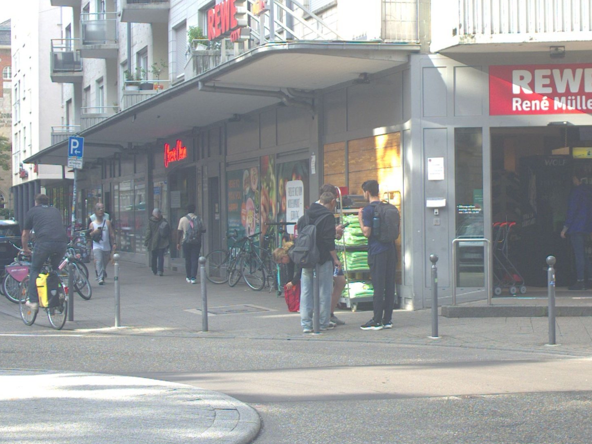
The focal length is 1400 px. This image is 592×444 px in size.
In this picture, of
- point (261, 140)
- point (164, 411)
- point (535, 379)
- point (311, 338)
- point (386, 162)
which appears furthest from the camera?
point (261, 140)

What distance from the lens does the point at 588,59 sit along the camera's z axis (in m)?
18.7

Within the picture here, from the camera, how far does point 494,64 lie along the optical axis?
18.8m

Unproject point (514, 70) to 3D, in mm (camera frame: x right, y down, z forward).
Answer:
(2942, -2021, 18835)

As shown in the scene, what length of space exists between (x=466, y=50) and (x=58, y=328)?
261 inches

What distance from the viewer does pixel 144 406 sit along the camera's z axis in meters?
10.0

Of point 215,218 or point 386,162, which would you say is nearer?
point 386,162

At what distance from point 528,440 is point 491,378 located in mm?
3418

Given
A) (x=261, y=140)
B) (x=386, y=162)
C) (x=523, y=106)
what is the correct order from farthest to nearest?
(x=261, y=140)
(x=386, y=162)
(x=523, y=106)

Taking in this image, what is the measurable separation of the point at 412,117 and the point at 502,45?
6.51ft

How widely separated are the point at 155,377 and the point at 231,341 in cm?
431

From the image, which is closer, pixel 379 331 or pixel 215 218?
pixel 379 331

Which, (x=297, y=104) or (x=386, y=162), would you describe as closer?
(x=386, y=162)

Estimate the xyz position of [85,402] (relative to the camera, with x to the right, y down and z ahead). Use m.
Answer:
(-1.54, 1.31, 10.24)

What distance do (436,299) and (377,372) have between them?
20.9 ft

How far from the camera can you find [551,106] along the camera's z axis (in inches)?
739

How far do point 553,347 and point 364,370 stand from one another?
3051mm

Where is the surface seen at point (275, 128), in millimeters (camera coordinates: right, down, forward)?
(-386, -1757, 26688)

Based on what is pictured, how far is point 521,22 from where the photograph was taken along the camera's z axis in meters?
18.0

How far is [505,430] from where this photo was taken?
9288 mm

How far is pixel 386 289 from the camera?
16.9 meters

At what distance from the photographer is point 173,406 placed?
10.0 metres

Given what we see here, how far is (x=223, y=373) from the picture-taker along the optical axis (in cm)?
1287
